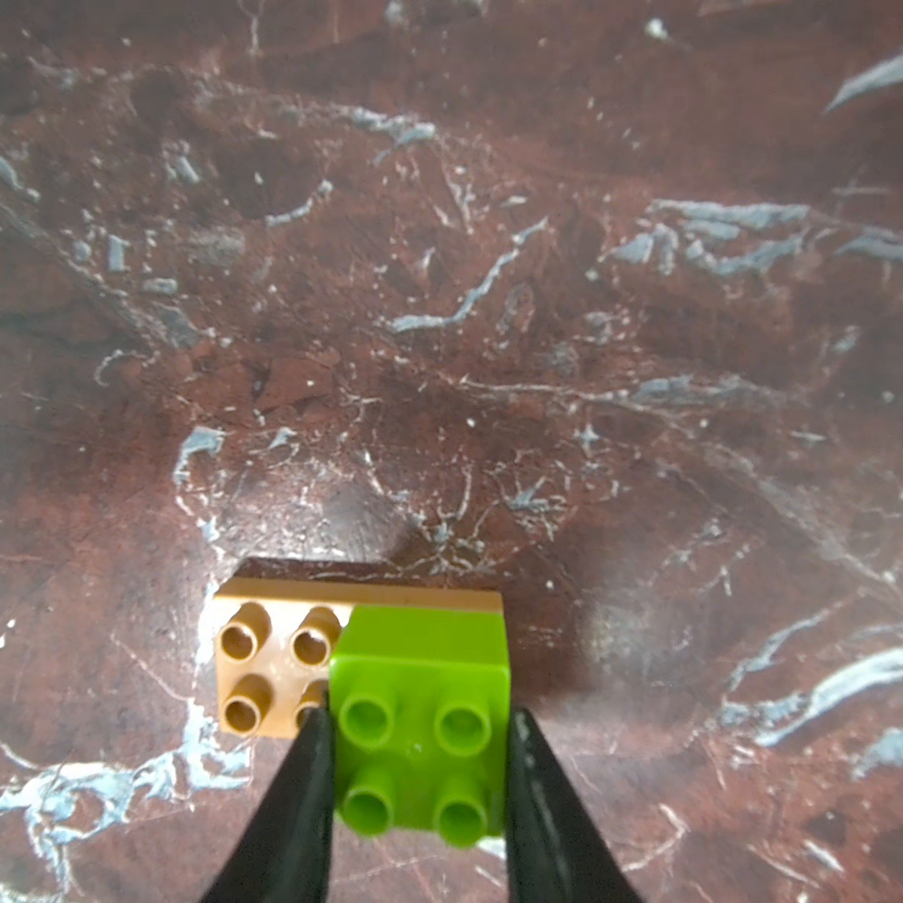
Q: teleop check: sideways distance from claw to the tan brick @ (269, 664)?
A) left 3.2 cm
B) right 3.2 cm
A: A
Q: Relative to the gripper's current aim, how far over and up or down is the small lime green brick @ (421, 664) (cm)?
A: Right 0.0 cm; up 1.7 cm.
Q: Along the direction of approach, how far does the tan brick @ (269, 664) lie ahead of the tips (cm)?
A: 1.5 cm.
